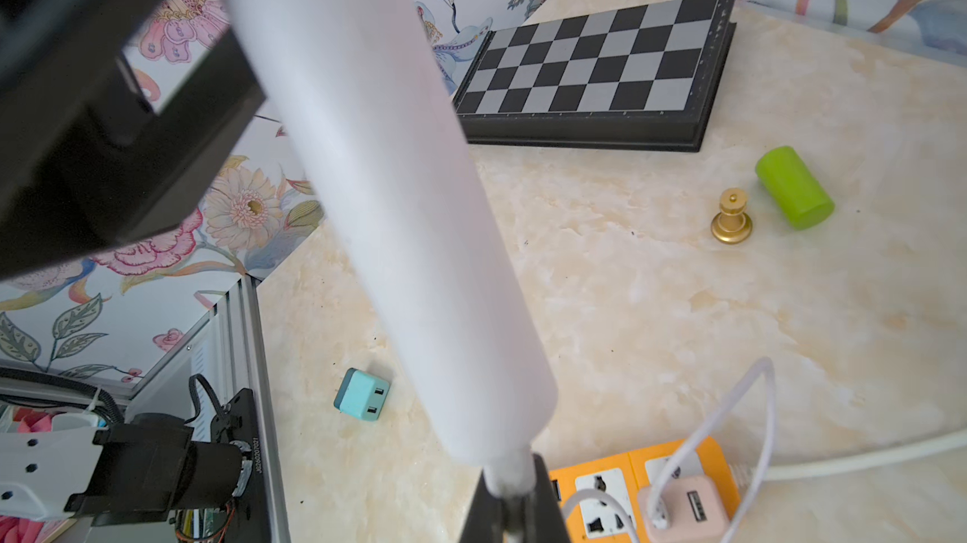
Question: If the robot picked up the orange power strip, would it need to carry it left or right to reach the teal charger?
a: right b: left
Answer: b

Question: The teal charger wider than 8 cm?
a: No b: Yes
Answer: a

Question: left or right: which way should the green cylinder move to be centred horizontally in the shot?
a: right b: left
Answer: b

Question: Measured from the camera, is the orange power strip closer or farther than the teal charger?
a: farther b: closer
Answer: b

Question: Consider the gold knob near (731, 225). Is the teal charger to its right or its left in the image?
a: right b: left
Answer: b

